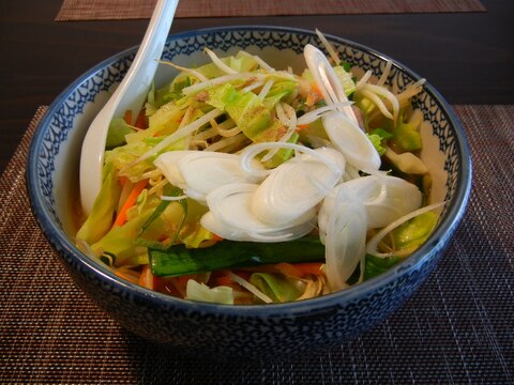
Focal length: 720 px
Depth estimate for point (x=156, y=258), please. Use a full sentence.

Judging by eye, point (x=156, y=258) is 13.4 inches from the camera.

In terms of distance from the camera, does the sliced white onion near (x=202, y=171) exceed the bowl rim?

Yes

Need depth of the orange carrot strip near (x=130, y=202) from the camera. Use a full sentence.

The range from the camera to the orange carrot strip near (x=130, y=202) is 14.6 inches.

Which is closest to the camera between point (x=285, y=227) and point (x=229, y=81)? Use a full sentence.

Comparing point (x=285, y=227) and point (x=229, y=81), the smaller distance from the camera belongs to point (x=285, y=227).

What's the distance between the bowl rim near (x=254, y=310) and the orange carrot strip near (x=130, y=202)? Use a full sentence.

The bowl rim near (x=254, y=310) and the orange carrot strip near (x=130, y=202) are 4.6 inches apart.

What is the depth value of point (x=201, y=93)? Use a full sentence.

Point (x=201, y=93) is at a depth of 15.3 inches.

